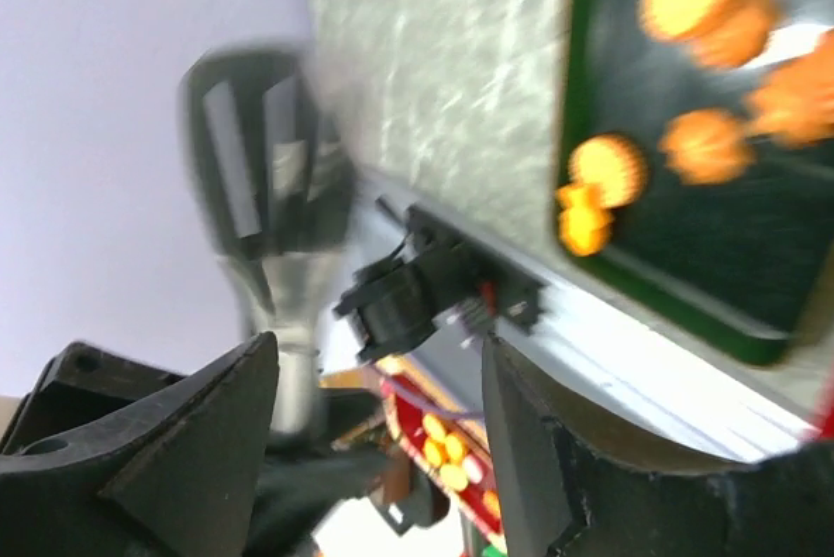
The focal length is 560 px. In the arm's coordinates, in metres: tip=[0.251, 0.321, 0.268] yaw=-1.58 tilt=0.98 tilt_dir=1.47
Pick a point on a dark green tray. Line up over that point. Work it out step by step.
Dark green tray: pixel (726, 258)
Going straight down, the gripper lands at: (826, 105)
Gap right in the picture ~ -0.010 m
Gap up in the picture ~ -0.112 m
Picture right, in the arm's axes = (cos(yaw), sin(yaw)) = (cos(-1.58), sin(-1.58)) = (-0.009, -1.000)
Picture up, in the arm's axes = (-sin(yaw), cos(yaw)) = (1.000, -0.009)
Move = gap right * picture right + gap up * picture up = -0.010 * (-0.009, -1.000) + (-0.112) * (1.000, -0.009) = (-0.112, 0.011) m
Goal = tip + move = (0.251, 0.321) + (-0.112, 0.011) = (0.139, 0.332) m
Length of the move = sqrt((-0.112)**2 + 0.011**2) = 0.113 m
Lined up before the move (within 0.02 m)? 0.113 >= 0.02, so no
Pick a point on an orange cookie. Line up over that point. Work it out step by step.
Orange cookie: pixel (606, 162)
Going straight down, the gripper lands at: (826, 105)
Gap right in the picture ~ -0.098 m
Gap up in the picture ~ -0.088 m
Picture right, in the arm's axes = (cos(yaw), sin(yaw)) = (cos(-1.58), sin(-1.58)) = (-0.009, -1.000)
Picture up, in the arm's axes = (-sin(yaw), cos(yaw)) = (1.000, -0.009)
Move = gap right * picture right + gap up * picture up = -0.098 * (-0.009, -1.000) + (-0.088) * (1.000, -0.009) = (-0.087, 0.099) m
Goal = tip + move = (0.251, 0.321) + (-0.087, 0.099) = (0.164, 0.420) m
Length of the move = sqrt((-0.087)**2 + 0.099**2) = 0.132 m
Lined up before the move (within 0.02 m)? 0.132 >= 0.02, so no
